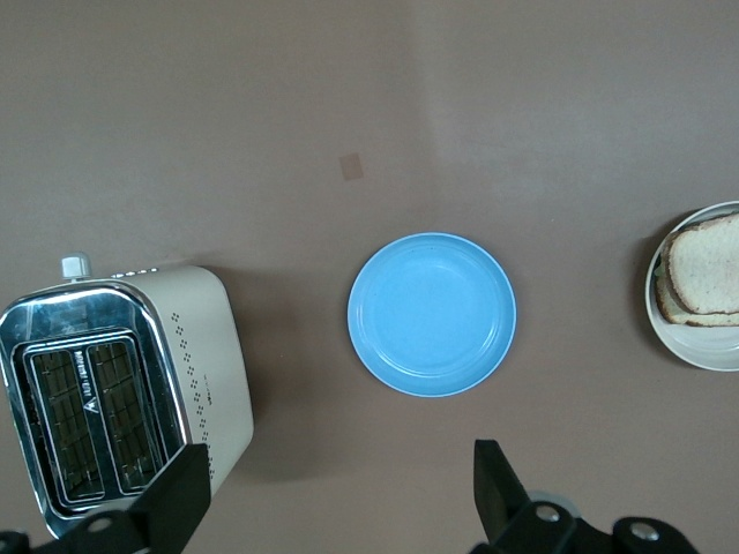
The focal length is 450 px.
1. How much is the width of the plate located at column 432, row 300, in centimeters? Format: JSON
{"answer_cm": 20}
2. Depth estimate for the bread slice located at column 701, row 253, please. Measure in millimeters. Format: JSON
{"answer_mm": 495}
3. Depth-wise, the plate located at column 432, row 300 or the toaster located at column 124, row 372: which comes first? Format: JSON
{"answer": "toaster"}
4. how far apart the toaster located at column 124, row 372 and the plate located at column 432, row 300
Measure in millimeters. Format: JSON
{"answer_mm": 337}
